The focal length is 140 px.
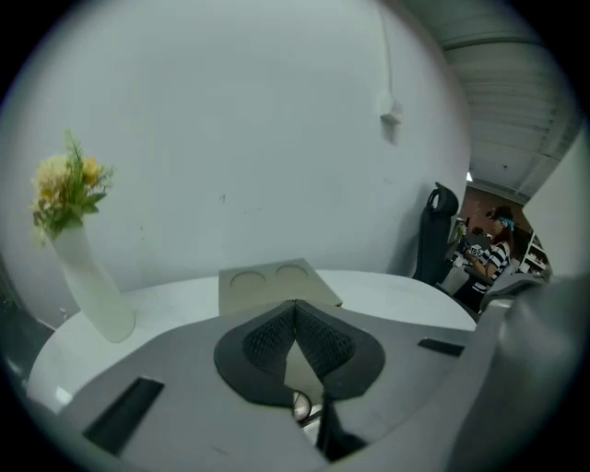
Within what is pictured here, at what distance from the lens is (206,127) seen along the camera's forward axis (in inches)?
9.25

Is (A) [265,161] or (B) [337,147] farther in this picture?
(B) [337,147]

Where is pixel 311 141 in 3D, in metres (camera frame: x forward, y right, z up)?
(0.325, 0.046, 0.246)

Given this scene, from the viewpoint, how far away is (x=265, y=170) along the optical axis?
32.0 centimetres

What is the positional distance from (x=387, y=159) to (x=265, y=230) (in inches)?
20.14

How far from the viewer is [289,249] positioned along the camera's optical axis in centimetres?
43.2

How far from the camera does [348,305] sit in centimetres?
31.8

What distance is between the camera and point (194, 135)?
0.759 feet

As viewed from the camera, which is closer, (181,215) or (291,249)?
(181,215)

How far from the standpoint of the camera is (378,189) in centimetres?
46.6

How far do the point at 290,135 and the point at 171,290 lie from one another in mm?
500

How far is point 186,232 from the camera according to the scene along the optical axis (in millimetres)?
308

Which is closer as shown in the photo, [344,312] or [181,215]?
[344,312]

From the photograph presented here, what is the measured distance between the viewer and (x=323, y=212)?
42.2 cm

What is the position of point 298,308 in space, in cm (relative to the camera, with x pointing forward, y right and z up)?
(10.0, 0.4, -5.7)

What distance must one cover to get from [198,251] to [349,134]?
21.69 inches

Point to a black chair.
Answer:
[433,236]

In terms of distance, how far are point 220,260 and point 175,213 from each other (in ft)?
0.57
